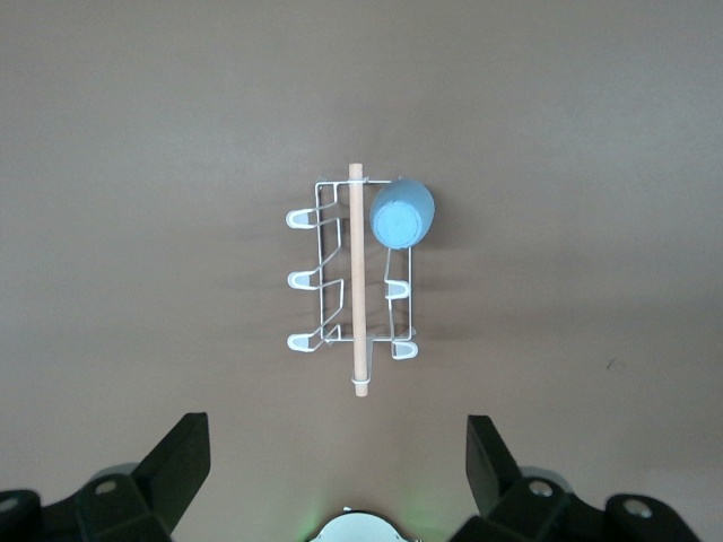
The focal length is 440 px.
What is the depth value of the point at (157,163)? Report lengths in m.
0.624 m
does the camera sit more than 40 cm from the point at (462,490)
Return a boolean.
True
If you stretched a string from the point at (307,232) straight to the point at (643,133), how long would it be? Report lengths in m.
0.478 m
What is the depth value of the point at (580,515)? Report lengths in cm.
10.3 cm
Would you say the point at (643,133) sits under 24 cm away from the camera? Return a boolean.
False
